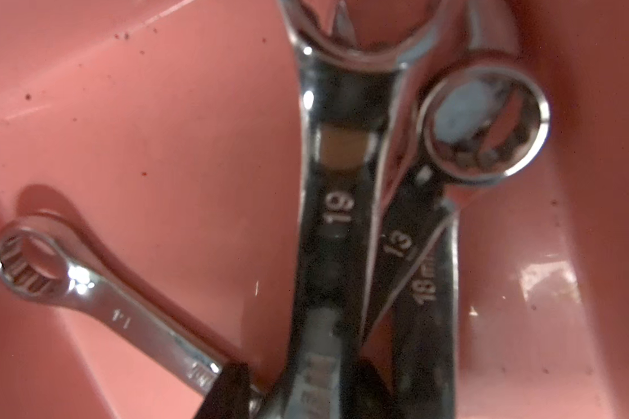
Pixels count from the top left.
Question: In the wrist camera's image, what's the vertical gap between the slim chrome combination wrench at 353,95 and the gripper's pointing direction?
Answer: Just 69 mm up.

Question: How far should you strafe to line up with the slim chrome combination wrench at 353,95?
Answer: Estimate: 9 mm to the right.

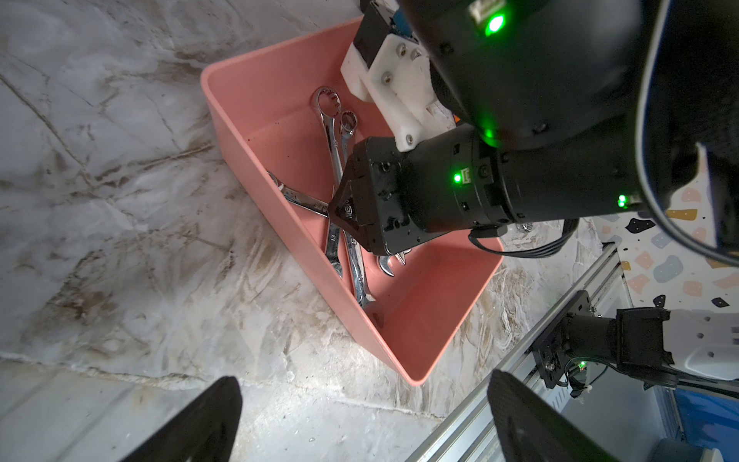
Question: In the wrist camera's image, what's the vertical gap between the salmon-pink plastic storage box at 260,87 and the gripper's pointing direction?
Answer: Just 96 mm up.

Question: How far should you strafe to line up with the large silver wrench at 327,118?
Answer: Estimate: 37 mm to the left.

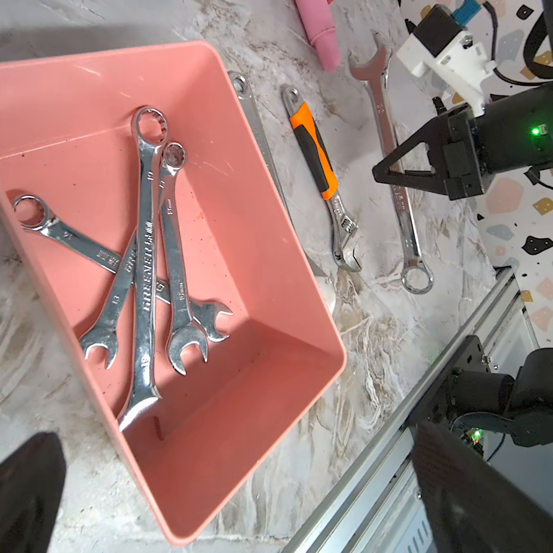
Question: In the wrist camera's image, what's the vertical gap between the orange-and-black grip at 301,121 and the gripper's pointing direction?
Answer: Just 17 mm up.

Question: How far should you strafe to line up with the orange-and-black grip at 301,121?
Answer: Estimate: 66 mm to the right.

